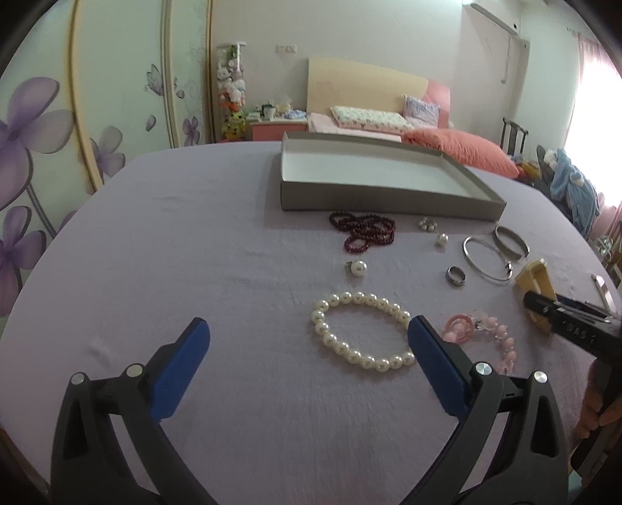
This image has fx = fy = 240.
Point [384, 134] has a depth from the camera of 164 cm.
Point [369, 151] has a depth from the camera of 41 cm.
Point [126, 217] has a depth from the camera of 24 cm.
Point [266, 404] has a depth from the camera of 12 cm.
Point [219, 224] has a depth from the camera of 23 cm.
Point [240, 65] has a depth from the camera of 147 cm.
